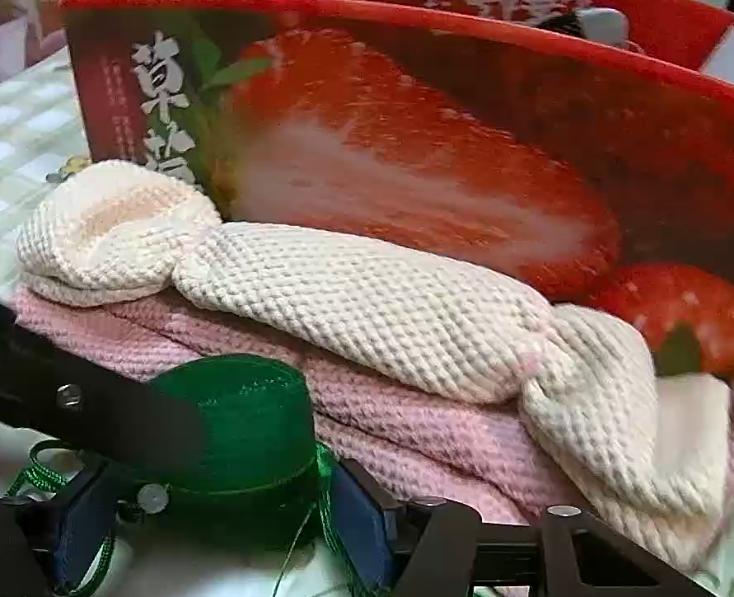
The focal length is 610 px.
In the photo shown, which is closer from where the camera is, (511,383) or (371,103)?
(511,383)

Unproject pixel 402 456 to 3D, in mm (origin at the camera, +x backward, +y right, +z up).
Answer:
(-185, 12, -48)

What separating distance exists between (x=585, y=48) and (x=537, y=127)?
1.17 inches

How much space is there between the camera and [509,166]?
19.0 cm

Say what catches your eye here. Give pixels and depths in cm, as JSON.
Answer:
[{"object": "sachet", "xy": [254, 425], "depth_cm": 13.0}]

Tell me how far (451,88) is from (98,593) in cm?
18.7

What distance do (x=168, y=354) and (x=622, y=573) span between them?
7.04 inches

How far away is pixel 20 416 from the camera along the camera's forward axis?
0.10m

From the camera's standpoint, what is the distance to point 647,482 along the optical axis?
13.9 centimetres

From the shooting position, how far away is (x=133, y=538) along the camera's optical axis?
0.17m

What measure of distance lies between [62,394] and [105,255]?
117mm

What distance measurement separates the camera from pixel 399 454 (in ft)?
0.61

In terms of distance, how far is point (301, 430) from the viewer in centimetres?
13.4

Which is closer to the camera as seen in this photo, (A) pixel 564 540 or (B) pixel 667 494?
(A) pixel 564 540

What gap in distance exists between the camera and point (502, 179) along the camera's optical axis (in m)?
0.19

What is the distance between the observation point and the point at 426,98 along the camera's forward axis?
190 millimetres

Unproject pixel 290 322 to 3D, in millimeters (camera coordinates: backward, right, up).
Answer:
(-189, -24, -7)

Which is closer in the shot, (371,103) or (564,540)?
(564,540)
